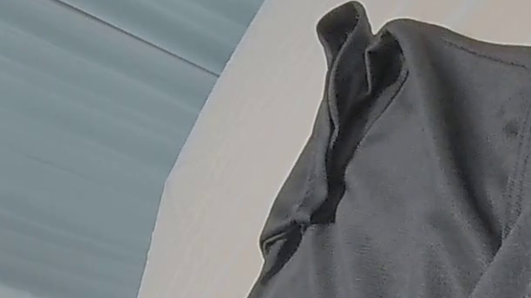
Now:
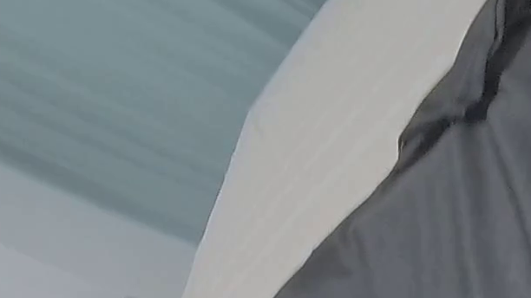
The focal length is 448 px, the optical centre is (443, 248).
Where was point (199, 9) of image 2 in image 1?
[106, 84]
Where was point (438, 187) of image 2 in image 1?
out of view
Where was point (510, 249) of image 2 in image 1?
out of view
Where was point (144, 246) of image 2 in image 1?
out of view
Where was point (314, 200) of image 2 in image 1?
[211, 295]
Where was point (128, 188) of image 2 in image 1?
[59, 272]
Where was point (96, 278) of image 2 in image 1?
out of view
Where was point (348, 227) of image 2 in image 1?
out of view
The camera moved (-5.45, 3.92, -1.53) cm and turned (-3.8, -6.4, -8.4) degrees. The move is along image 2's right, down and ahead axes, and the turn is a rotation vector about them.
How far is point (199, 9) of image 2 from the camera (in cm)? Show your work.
Match in image 1: (106, 84)
Lens distortion: too large to triangulate
Estimated depth ≈ 141.4 cm
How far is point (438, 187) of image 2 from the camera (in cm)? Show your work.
Match in image 1: out of view, so can't triangulate
Estimated depth ≈ 27.8 cm
